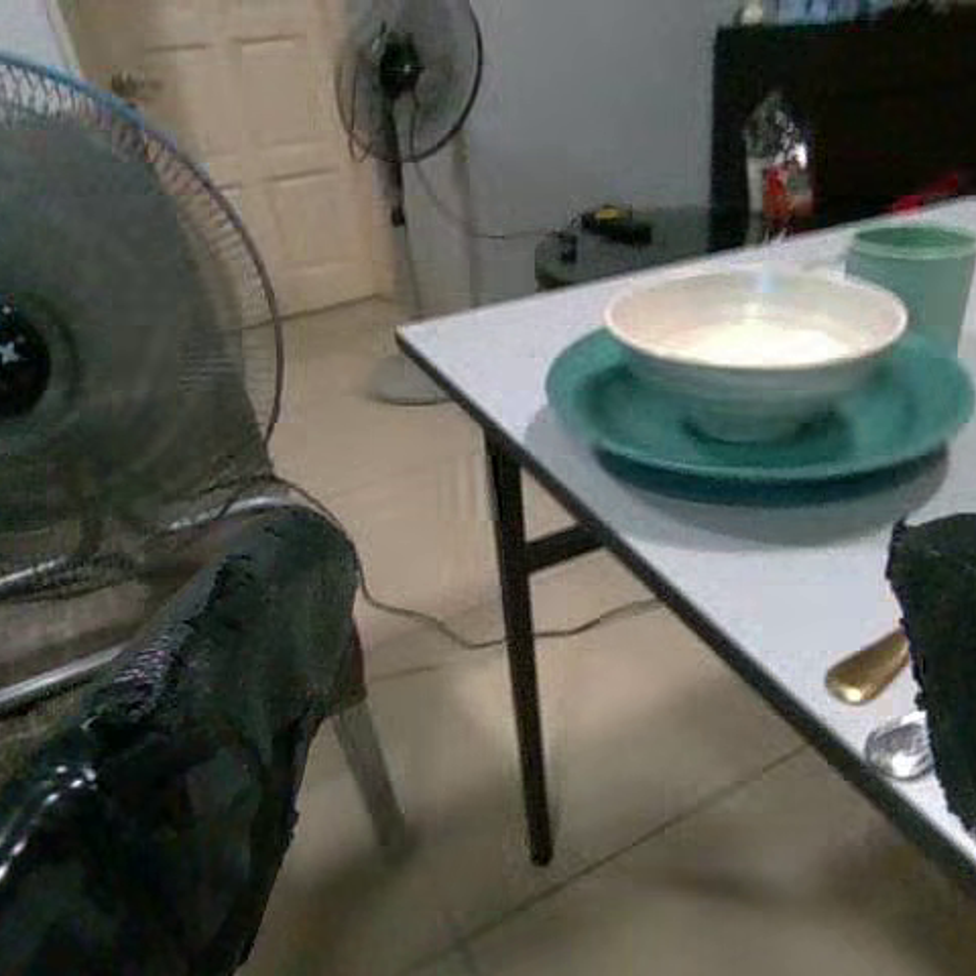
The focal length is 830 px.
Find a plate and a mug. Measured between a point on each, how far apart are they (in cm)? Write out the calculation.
Plate: at (918, 397), depth ≈ 45.4 cm
Mug: at (922, 263), depth ≈ 48.4 cm
Difference across the image ≈ 8.4 cm
Depth difference = 48.4 - 45.4 = 3.0 cm
Distance = sqrt(difference across the image^2 + depth difference^2) = sqrt(8.4^2 + 3.0^2) = 8.9 cm
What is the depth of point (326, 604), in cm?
9.4
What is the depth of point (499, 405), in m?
0.52
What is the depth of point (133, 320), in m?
0.69
